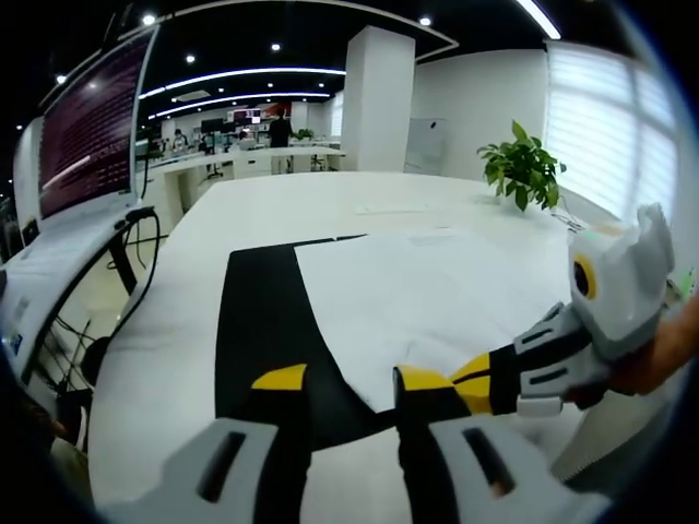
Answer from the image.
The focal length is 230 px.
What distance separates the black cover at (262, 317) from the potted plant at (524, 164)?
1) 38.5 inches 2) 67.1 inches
1
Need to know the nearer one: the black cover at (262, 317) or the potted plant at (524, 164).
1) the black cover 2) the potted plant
1
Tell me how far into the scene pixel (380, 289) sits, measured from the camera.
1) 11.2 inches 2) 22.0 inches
1
